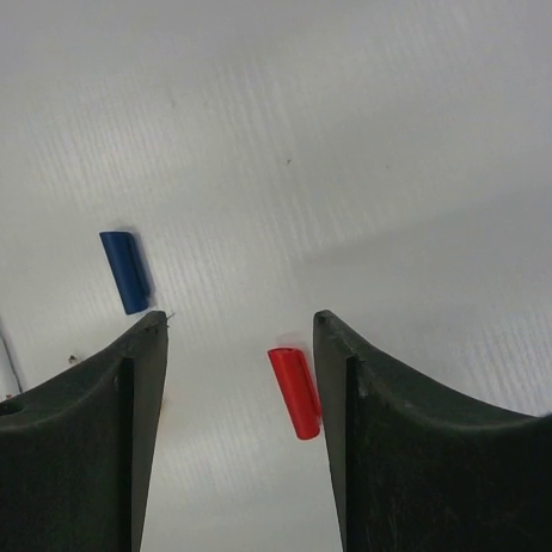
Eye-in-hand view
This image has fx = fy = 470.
Suppose a camera move to centre the blue cap @ (120, 244) is too large. Which side of centre will the blue cap @ (120, 244) end up on, right or left?
Right
Would rotating the camera to the right push the blue cap @ (120, 244) further from the centre of view?
Yes
